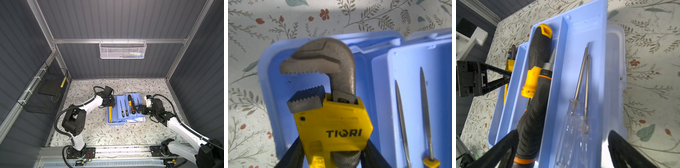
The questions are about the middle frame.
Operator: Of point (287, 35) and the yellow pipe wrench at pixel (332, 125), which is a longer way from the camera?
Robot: That would be point (287, 35).
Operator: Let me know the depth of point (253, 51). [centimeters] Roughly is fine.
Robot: 12 centimeters.
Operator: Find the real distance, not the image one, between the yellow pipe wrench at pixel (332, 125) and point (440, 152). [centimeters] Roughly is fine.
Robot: Around 18 centimeters.
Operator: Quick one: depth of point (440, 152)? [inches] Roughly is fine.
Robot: 6 inches from the camera.
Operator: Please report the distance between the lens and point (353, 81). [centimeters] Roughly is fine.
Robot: The depth is 7 centimeters.
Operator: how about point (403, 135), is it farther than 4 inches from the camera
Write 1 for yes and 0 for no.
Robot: 1
